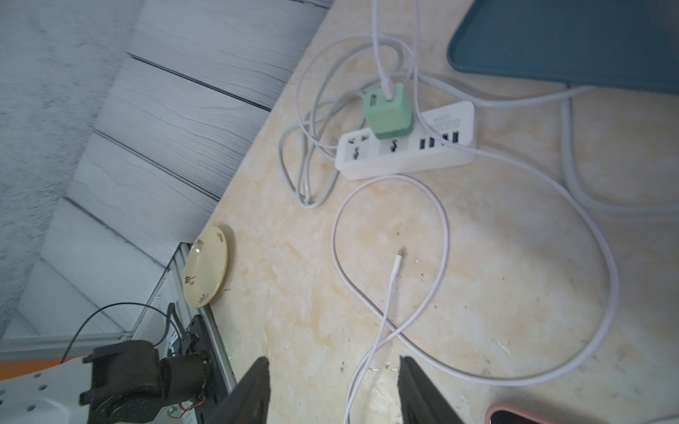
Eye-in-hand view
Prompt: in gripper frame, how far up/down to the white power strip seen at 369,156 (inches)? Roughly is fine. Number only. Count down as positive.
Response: -1

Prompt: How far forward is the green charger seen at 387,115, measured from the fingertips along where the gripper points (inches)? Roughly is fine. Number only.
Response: 7

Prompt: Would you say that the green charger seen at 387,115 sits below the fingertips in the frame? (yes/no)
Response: No.

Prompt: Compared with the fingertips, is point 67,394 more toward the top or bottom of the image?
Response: Bottom.

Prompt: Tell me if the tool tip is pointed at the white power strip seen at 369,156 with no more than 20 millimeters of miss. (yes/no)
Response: No.

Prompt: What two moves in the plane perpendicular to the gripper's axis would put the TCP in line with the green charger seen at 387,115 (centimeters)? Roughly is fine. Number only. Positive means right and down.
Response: +5, -7

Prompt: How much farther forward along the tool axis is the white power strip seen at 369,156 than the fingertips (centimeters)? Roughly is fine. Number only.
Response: 22

